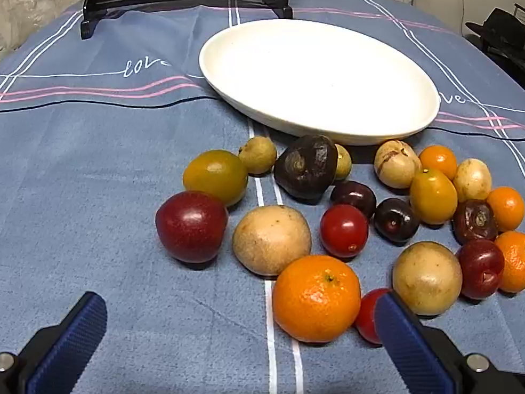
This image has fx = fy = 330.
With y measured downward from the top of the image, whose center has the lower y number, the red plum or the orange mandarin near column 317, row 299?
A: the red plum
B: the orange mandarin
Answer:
A
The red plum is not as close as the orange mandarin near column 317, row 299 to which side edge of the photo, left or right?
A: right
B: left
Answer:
A
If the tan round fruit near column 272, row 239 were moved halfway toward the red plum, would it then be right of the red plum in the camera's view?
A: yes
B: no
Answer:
A
